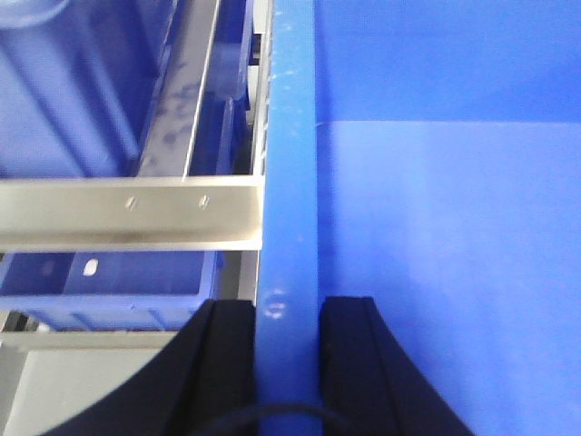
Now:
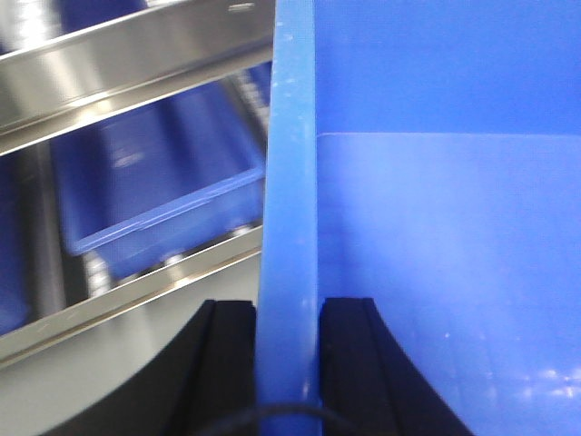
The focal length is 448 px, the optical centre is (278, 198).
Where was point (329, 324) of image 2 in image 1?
on the gripper
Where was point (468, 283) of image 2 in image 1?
[466, 284]
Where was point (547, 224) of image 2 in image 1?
[545, 225]
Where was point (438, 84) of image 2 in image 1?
[436, 86]
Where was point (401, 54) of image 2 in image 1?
[400, 55]
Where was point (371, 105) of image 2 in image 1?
[370, 106]
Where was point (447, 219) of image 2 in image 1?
[445, 219]
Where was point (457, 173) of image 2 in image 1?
[455, 173]
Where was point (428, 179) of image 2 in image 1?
[426, 180]
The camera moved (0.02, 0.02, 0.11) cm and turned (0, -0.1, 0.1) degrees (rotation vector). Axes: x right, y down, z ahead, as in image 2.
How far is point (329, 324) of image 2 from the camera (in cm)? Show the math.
Match in image 1: it moves with the camera, so can't triangulate
Estimated depth ≈ 9.9 cm
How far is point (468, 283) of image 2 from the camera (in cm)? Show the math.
Match in image 1: (466, 284)
Lens distortion: small
Corrected for the turn = (466, 284) rotated by (0, 0.1, -0.1) degrees = (467, 284)
Shift in x = 467 − 468 = -1 px, too small to triangulate
Estimated depth ≈ 28.6 cm
